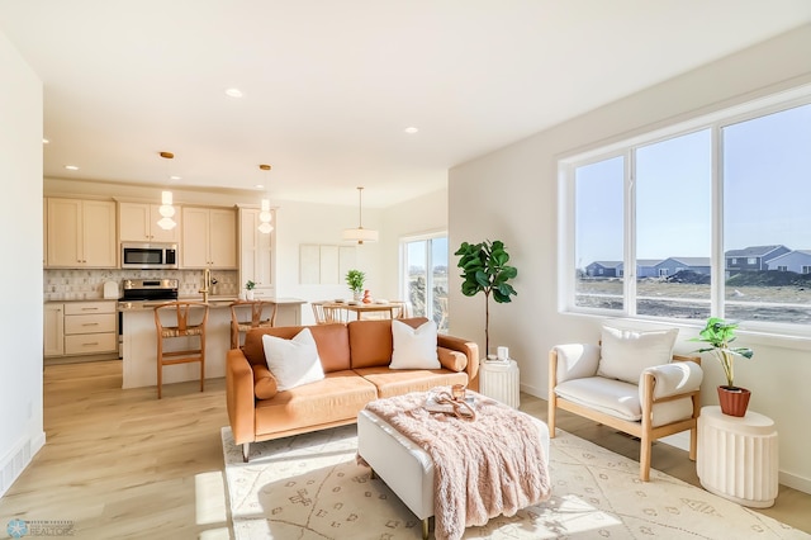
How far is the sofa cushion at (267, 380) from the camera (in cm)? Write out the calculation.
Opposite edges: (261, 364), (261, 400)
Real size ~ 25.6 cm
Apparent size = 400 - 364 = 36 px
Focal length ~ 390 px
Distance = focal length * real size / apparent size = 390 * 25.6 / 36 = 277.3 cm
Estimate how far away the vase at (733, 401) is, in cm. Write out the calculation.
Opposite edges: (717, 395), (750, 395)
Real size ~ 20.0 cm
Apparent size = 750 - 717 = 33 px
Distance = focal length * real size / apparent size = 390 * 20.0 / 33 = 236.4 cm
